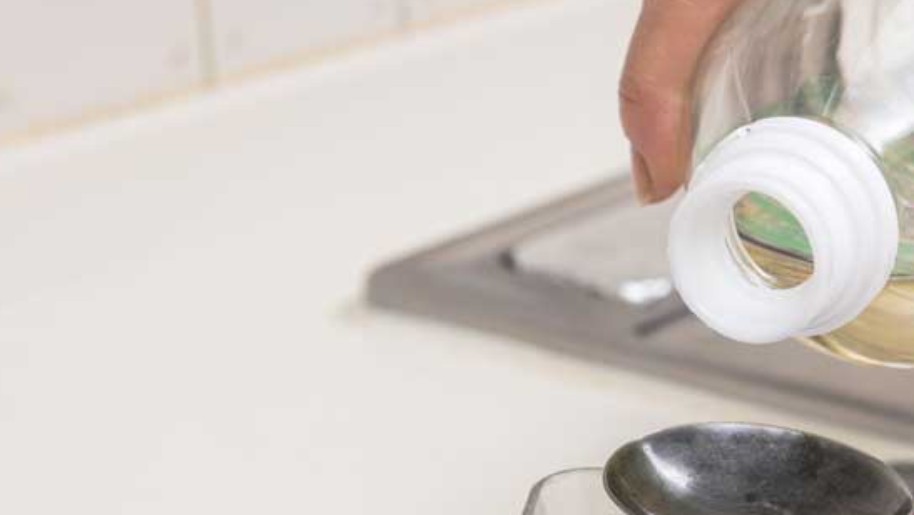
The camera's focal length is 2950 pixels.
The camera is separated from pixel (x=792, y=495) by 47.4 cm.
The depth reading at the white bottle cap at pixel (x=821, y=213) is 44.0 cm.
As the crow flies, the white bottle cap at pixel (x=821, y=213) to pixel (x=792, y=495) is 5.5 cm.
